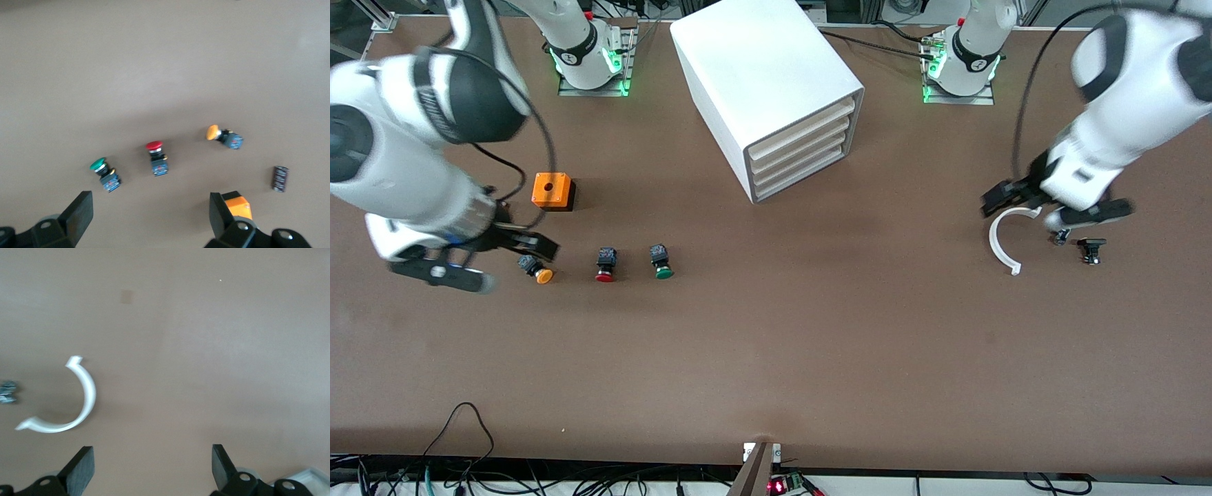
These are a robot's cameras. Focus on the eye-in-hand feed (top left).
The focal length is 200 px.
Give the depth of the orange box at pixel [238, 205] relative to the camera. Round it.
The depth is 47cm.
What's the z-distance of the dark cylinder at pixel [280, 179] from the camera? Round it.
Estimated at 51cm.
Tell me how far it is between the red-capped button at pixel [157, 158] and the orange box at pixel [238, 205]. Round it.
It's about 22cm.
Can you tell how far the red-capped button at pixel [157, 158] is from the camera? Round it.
48cm, roughly.
